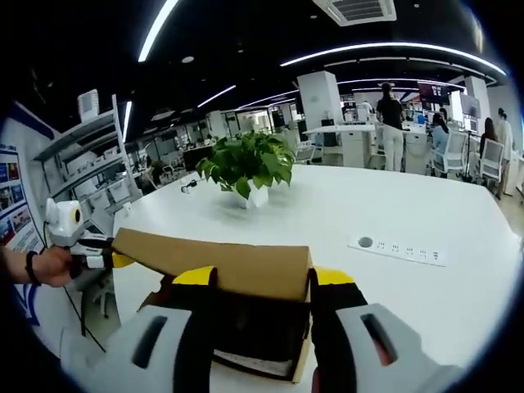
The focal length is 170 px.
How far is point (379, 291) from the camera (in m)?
0.244
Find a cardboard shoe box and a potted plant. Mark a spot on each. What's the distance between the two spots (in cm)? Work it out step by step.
Cardboard shoe box: at (268, 295), depth ≈ 9.8 cm
Potted plant: at (244, 164), depth ≈ 57.4 cm
Offset across the image ≈ 17.8 cm
Depth offset = 57.4 − 9.8 = 47.6 cm
Straight-line distance = √(offset across the image² + depth offset²) = √(17.8² + 47.6²) = 50.8 cm
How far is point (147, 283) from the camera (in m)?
0.380
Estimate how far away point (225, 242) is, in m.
0.521
